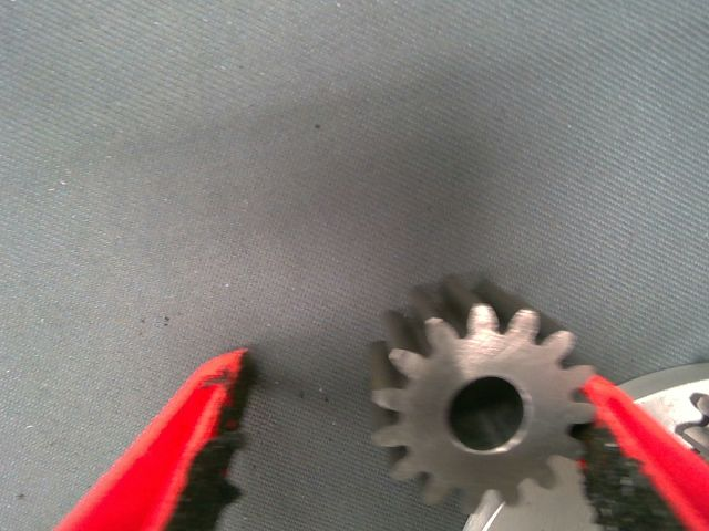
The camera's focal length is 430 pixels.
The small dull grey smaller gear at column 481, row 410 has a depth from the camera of 0.08 m.
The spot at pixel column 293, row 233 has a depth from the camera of 0.10 m.
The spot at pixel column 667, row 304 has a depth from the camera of 0.11 m.
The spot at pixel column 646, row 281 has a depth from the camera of 0.11 m.
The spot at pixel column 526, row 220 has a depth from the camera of 0.10 m.
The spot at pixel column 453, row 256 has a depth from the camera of 0.10 m.
